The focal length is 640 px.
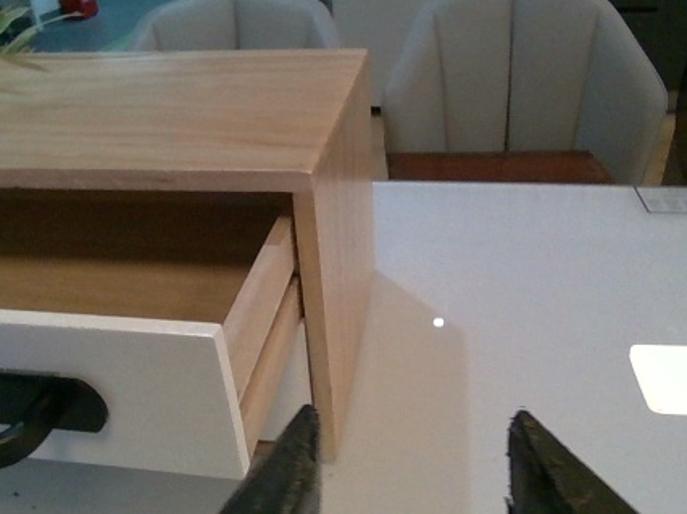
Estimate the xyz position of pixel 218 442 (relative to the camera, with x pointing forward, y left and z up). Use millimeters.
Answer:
(260, 51, -76)

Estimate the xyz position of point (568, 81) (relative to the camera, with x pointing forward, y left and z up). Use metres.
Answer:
(1.143, -0.401, 0.312)

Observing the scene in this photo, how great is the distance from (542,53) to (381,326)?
0.774 metres

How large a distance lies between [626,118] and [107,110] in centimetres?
92.2

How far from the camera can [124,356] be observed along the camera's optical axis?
0.243 m

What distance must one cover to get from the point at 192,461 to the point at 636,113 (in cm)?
102.8

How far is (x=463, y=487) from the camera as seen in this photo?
419 millimetres

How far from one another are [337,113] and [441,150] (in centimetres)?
81.8

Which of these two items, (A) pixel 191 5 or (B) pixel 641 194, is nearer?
(B) pixel 641 194

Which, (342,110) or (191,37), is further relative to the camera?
(191,37)

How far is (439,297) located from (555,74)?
704 mm

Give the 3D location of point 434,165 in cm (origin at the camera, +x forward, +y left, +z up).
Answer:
(114.5, -16.2, 16.2)

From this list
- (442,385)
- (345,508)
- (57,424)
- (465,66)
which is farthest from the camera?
(465,66)

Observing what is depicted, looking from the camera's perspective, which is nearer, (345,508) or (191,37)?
(345,508)

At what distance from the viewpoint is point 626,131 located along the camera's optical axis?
1.087 metres

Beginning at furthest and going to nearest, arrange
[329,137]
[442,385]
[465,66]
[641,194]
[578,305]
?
[465,66], [641,194], [578,305], [442,385], [329,137]

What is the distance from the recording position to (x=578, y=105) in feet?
3.780

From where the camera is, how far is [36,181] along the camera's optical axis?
0.349 m

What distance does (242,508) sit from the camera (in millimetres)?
74

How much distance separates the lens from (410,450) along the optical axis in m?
0.448

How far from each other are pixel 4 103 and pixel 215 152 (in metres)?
0.208

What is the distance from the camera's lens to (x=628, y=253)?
67.2cm

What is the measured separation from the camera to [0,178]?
351 mm
